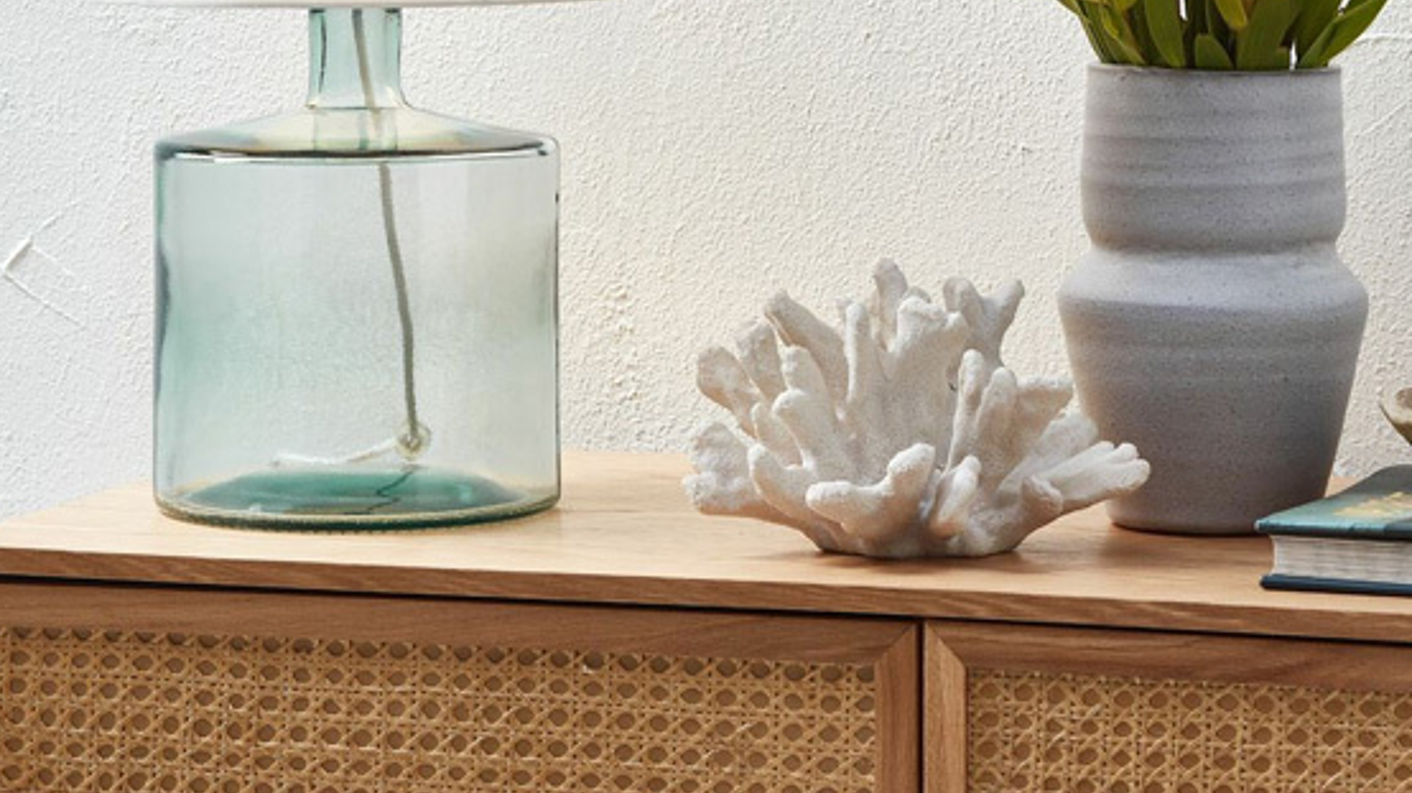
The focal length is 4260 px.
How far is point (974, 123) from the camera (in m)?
2.579
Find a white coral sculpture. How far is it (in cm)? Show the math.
Position in the image: (895, 429)
Endpoints: (702, 388), (1145, 465)
Size in pixels = √((1145 - 702)² + (465 - 388)²) = 450 px
Actual size ≈ 22.3 cm
Distance = focal length · actual size / size in pixels = 4260 · 22.3 / 450 = 211.1 cm
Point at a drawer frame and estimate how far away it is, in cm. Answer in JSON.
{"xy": [439, 631], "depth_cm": 210.5}
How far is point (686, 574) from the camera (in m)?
2.079
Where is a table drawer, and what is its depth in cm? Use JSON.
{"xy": [426, 725], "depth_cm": 211.7}
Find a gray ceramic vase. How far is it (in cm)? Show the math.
Position in the image: (1214, 289)
Endpoints: (1209, 75), (1224, 534)
Size in pixels = √((1224 - 1209)² + (534 - 75)²) = 459 px
Actual size ≈ 23.7 cm
Distance = focal length · actual size / size in pixels = 4260 · 23.7 / 459 = 220.0 cm
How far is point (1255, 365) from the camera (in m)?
2.183
